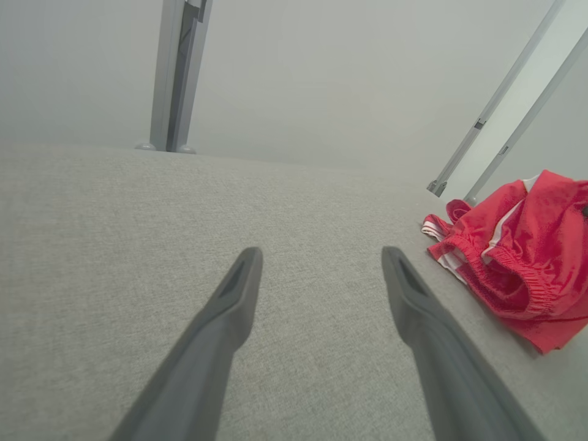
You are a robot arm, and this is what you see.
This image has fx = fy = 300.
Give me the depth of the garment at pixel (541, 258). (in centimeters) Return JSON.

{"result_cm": 26.9}

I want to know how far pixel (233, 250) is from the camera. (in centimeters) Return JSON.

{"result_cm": 22.7}

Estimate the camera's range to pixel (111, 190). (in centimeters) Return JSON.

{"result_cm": 24.6}

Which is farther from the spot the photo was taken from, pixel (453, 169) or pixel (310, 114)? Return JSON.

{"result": "pixel (453, 169)"}

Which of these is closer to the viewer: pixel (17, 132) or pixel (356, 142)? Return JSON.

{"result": "pixel (17, 132)"}

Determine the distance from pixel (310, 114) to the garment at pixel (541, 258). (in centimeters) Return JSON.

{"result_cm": 54.7}

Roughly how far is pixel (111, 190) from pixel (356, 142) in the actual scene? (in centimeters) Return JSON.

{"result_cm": 67.5}

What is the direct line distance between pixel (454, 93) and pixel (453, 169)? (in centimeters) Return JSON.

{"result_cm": 33.2}

